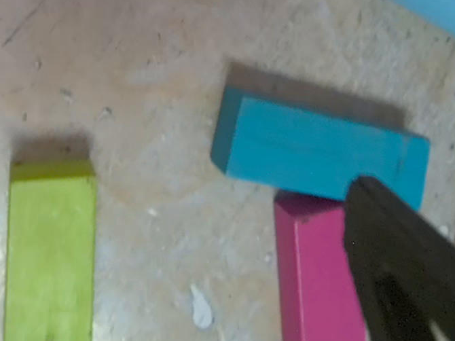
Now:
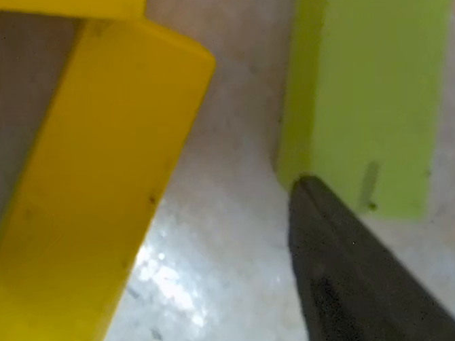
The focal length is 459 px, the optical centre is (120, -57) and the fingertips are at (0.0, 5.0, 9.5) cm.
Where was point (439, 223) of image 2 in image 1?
out of view
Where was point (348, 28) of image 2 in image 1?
[25, 247]
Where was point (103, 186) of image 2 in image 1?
out of view
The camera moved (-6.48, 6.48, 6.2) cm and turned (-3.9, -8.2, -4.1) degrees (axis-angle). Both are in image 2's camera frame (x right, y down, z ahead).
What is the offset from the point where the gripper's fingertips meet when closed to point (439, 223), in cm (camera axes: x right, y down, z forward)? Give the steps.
Same point in image 1: out of view, so can't triangulate
Depth ≈ 12.0 cm
Right of the camera ≈ 8.3 cm
Down from the camera ≈ 6.9 cm
Offset = (right, down, depth) − fingertips = (8.3, 6.9, 12.0) − (0.0, 5.0, 9.5) = (8.3, 1.9, 2.5) cm
Is that point where the fingertips would close? no
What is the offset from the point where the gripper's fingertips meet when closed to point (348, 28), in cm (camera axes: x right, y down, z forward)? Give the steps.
Same point in image 1: (25, 247)
Lens distortion: small
Without the rotation = (25, 247) rotated by (3.9, 8.2, 4.1) degrees = (75, 193)
Parallax in x = 75 − 348 = -273 px
Pixels from centre = 75 − 120 = -45 px
Depth = (focal length × move right − pixels from centre × move ahead) ÷ parallax = (459 × (-6.48) − (-45) × 6.2) ÷ (-273) = (-2974.32 − (-279)) ÷ (-273) = -2695.32 ÷ (-273) = 9.9 cm
Right of the camera = (x − centre x) × depth ÷ focal length = (348 − 120) × 9.9 ÷ 459 = 4.9 cm
Down from the camera = (y − centre y) × depth ÷ focal length = (28 − (-57)) × 9.9 ÷ 459 = 1.8 cm
Offset = (right, down, depth) − fingertips = (4.9, 1.8, 9.9) − (0.0, 5.0, 9.5) = (4.9, -3.2, 0.4) cm
Is that point where the fingertips would close? no
